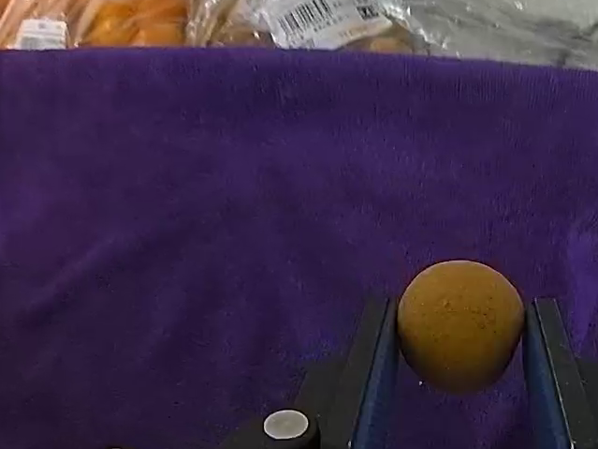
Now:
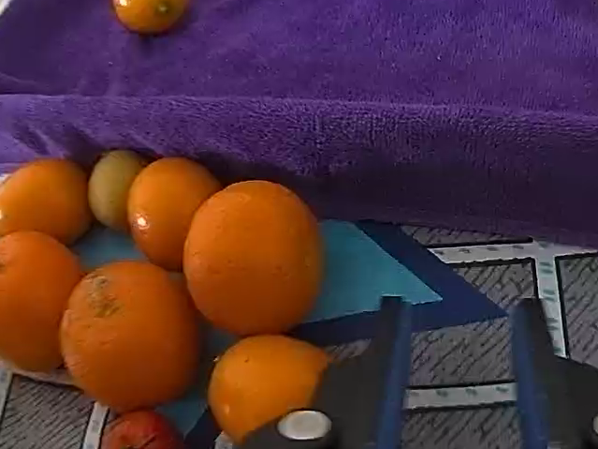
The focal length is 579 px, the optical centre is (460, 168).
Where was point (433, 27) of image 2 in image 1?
[210, 402]
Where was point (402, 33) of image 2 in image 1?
[180, 403]
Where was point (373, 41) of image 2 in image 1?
[152, 410]
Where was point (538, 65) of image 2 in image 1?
out of view
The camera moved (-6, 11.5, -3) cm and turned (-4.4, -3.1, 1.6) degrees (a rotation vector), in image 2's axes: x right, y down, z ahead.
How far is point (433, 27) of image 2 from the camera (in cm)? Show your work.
Match in image 1: (210, 402)
Lens distortion: too large to triangulate
Estimated depth ~ 20.2 cm
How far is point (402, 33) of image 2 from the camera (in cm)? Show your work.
Match in image 1: (180, 403)
Lens distortion: too large to triangulate
Estimated depth ~ 20.2 cm
